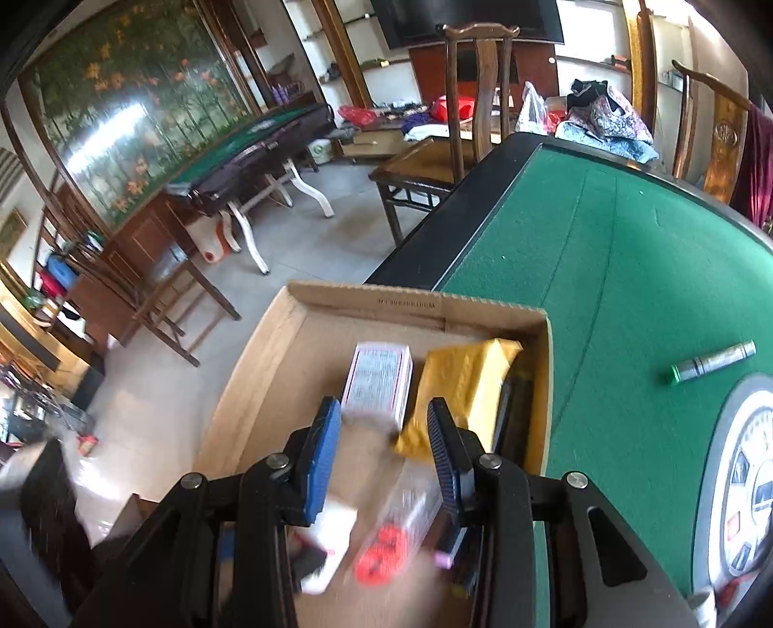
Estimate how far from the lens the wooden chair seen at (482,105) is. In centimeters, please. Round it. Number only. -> 68
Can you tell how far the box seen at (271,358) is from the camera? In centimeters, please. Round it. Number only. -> 23
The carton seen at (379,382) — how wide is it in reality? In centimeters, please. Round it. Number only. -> 4
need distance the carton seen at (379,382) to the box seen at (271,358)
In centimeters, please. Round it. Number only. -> 11
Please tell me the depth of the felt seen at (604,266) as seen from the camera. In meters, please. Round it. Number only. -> 0.22
